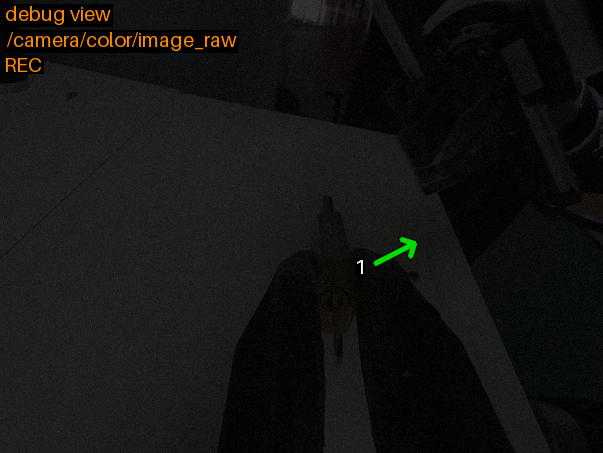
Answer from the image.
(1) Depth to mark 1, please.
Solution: Maybe 37.6 cm.
